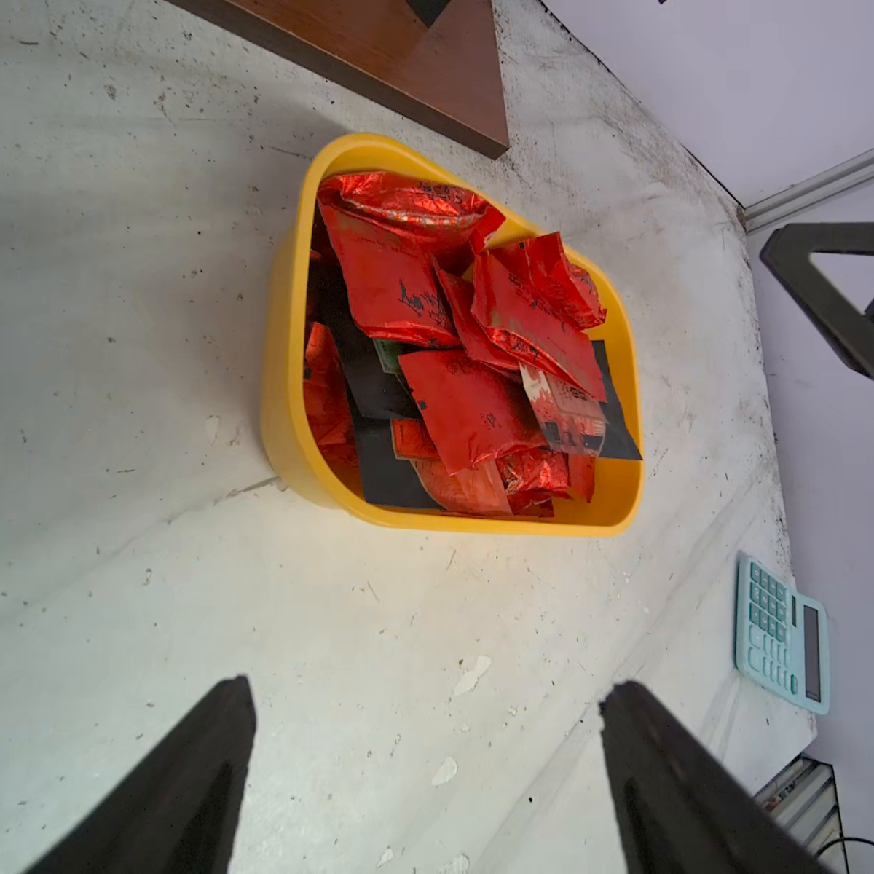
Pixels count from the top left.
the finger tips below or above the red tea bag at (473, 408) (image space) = below
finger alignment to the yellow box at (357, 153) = left: 1.3 inches and up: 3.6 inches
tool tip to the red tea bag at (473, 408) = 5.7 inches
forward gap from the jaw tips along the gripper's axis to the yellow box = 7.0 inches
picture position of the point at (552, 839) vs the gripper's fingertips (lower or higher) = lower
